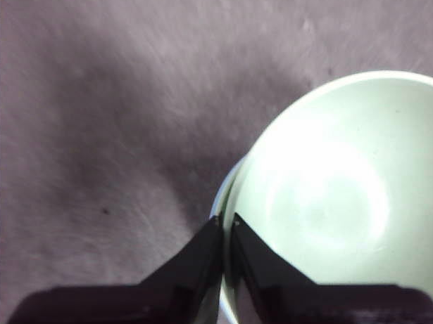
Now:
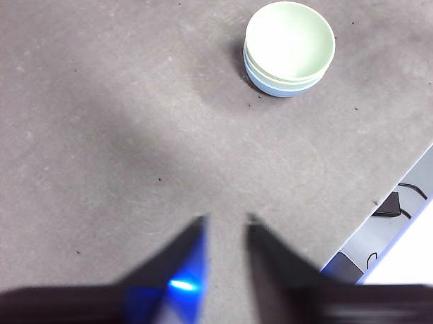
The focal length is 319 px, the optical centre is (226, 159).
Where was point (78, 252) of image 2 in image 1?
out of view
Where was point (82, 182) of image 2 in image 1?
out of view
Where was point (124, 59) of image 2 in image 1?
out of view
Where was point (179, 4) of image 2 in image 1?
out of view
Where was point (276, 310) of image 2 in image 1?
on the gripper
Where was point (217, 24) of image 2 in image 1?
out of view
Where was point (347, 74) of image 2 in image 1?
out of view
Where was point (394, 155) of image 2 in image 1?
out of view
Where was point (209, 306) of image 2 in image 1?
out of view
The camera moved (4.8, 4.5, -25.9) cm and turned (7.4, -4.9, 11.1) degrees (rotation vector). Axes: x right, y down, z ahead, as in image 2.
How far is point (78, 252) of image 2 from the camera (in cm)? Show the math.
Same point in image 1: out of view, so can't triangulate
Depth: about 44.3 cm
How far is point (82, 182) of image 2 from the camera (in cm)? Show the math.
Same point in image 1: out of view, so can't triangulate
Depth: about 47.6 cm
